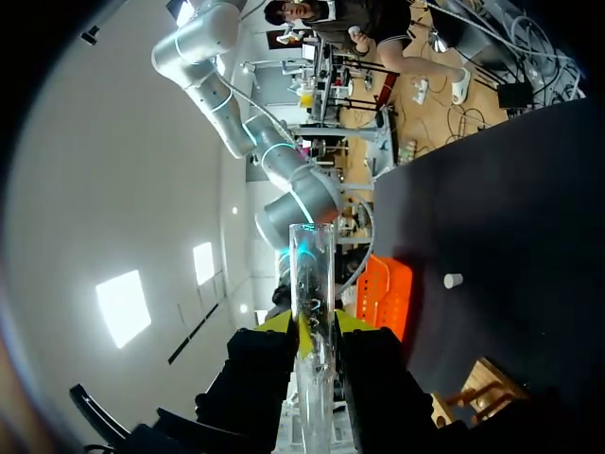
<question>I want the one farther from the camera, the tube at 312,285 or the spot at 360,97.</question>
<answer>spot at 360,97</answer>
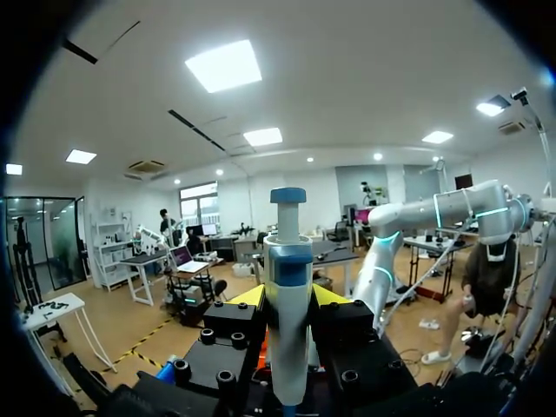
<question>I want the one farther from the camera, the spot at 250,133 or the spot at 333,240.</question>
<answer>spot at 333,240</answer>
